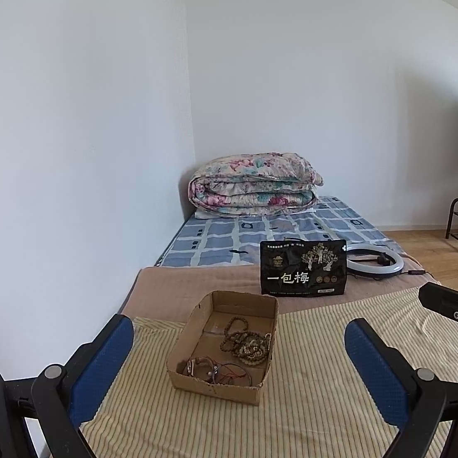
For a robot that picked up the cardboard box at pixel (202, 336), which way would it carry it to reach the striped cloth at pixel (315, 438), left or right in the frame?
Answer:
right
The black printed bag at pixel (294, 267) stays put while the striped cloth at pixel (315, 438) is moved to it. Is that move closer to the camera or farther from the camera?
Answer:
farther
Looking at the striped cloth at pixel (315, 438), would the cardboard box at pixel (202, 336) have to come closer to the camera or go farther from it to end up there?
Answer:
closer
Picture-wise, is the black printed bag at pixel (294, 267) up or down from the striped cloth at pixel (315, 438)?
Answer:
up
In the photo, does the cardboard box at pixel (202, 336) lie right or left of the black printed bag at pixel (294, 267)?
Answer:
left
Up or down in the image: which way must the cardboard box at pixel (202, 336) move to reach the striped cloth at pixel (315, 438)?
Answer:
down
